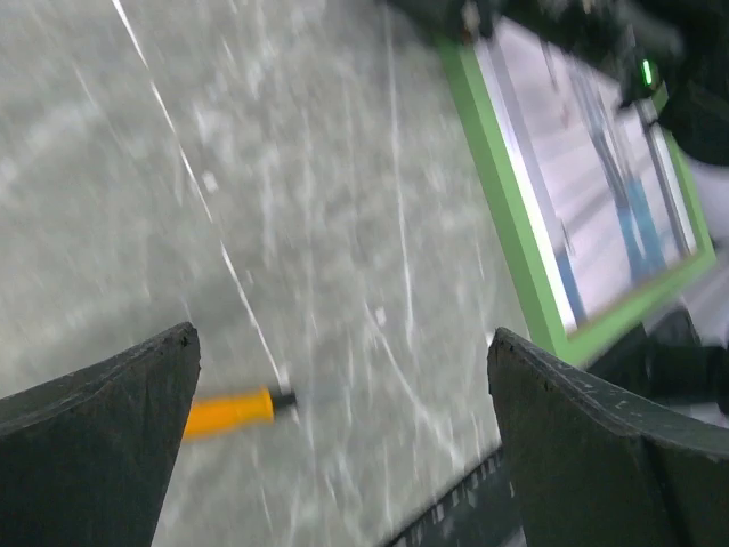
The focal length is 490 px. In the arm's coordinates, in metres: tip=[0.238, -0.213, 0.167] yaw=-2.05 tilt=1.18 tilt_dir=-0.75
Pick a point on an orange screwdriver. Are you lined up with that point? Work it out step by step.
Orange screwdriver: at (224, 413)
Going straight down, the gripper lands at: (205, 356)
Gap right in the image ≈ 0.008 m
Gap up in the image ≈ -0.031 m
Image right, in the arm's axes = (cos(yaw), sin(yaw)) = (cos(-2.05), sin(-2.05)) = (-0.461, -0.887)
Image up, in the arm's axes = (-sin(yaw), cos(yaw)) = (0.887, -0.461)
Move = gap right · image right + gap up · image up = 0.008 · (-0.461, -0.887) + (-0.031) · (0.887, -0.461) = (-0.031, 0.007) m
New position = tip + move = (0.238, -0.213) + (-0.031, 0.007) = (0.207, -0.206) m
Length of the move = √((-0.031)² + 0.007²) = 0.032 m
Lined up (within 0.02 m)? 0.032 ≥ 0.02, so no
